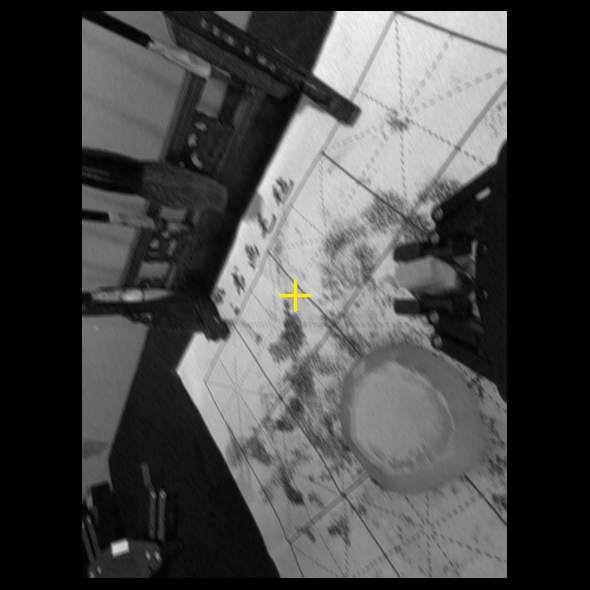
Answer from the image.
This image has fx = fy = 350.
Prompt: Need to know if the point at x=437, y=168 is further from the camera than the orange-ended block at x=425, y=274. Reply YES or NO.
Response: YES

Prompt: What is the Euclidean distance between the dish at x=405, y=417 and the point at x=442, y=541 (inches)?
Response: I'd say 3.5 in.

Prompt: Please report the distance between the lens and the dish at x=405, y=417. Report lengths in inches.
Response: Looks like 8.7 in.

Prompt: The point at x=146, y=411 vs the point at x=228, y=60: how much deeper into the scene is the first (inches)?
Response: The point at x=146, y=411 is farther by 13.4 in.

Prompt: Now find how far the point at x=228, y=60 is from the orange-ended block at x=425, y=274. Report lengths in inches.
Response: Around 7.5 in, point to point.

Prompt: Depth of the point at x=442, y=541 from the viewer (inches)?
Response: Roughly 9.0 in from the viewpoint.

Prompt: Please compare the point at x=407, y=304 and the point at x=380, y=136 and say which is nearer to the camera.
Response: That's the point at x=407, y=304.

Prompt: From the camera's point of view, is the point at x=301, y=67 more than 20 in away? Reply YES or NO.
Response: NO

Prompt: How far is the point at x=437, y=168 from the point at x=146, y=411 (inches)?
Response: About 21.6 in apart.

